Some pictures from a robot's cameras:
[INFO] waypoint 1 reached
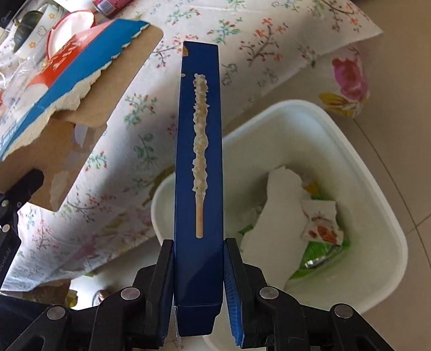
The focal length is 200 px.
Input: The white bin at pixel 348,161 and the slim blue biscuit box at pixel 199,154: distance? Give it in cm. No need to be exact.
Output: 16
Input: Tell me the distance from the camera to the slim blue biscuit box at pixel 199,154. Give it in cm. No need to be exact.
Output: 12
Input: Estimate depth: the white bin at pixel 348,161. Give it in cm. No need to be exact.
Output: 20
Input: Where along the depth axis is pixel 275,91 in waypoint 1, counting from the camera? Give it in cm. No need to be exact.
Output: 25
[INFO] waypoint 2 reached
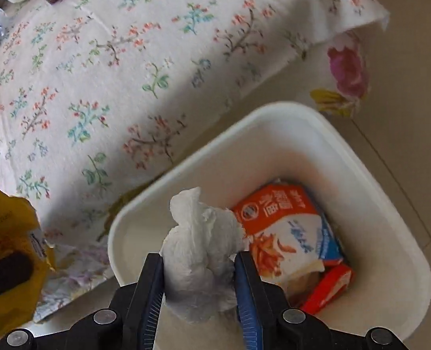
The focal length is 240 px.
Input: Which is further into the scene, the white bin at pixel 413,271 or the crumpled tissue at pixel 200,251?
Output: white bin
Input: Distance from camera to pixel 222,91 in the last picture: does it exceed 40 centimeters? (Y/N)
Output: N.
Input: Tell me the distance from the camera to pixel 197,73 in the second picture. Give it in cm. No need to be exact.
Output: 20
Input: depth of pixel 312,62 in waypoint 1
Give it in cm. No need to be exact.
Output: 23
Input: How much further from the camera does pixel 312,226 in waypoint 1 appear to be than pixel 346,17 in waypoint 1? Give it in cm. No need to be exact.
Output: 14
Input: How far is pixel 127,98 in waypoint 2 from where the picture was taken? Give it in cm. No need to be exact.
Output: 21
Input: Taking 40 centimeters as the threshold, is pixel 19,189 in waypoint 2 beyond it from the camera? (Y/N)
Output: N.
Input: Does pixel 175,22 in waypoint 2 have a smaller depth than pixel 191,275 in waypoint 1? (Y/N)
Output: N.
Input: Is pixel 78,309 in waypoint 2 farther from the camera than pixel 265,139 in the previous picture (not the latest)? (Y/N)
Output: Y.
